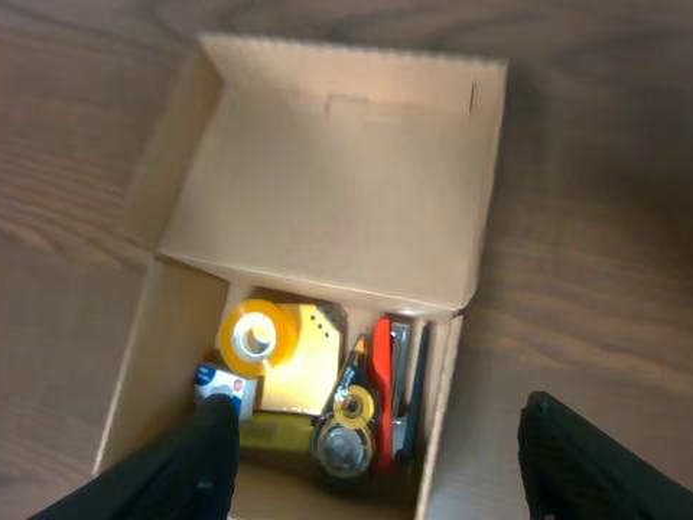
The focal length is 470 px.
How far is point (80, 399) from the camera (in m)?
0.387
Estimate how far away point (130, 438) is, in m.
0.289
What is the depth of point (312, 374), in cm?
34.6
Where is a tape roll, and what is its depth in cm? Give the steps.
Location: (257, 340)
Edge pixels: (241, 374), (275, 305)
Size in pixels = √((275 - 241)² + (374 - 305)²) = 77 px
Real size ≈ 5.5 cm
Distance from the camera = focal length × real size / size in pixels = 470 × 5.5 / 77 = 33.6 cm
